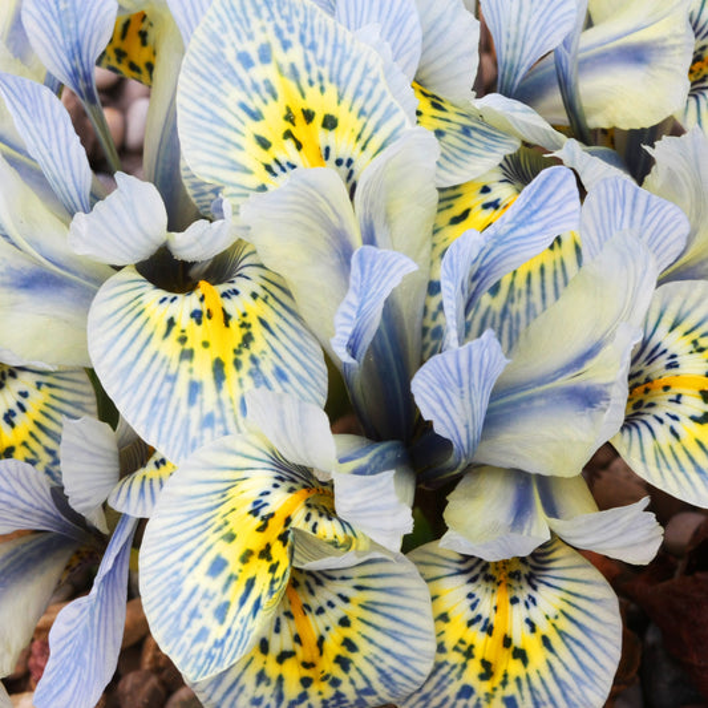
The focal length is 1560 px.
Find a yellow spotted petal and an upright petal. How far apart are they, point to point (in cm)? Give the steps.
Yellow spotted petal: pixel (229, 549), depth ≈ 16.2 cm
Upright petal: pixel (571, 371), depth ≈ 17.2 cm
Offset in the image plane ≈ 4.1 cm
Depth offset = 17.2 - 16.2 = 1.0 cm
Straight-line distance = √(offset in the image plane² + depth offset²) = √(4.1² + 1.0²) = 4.2 cm
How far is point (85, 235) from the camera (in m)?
0.164
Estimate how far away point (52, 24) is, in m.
0.179
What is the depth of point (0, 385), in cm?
18.5
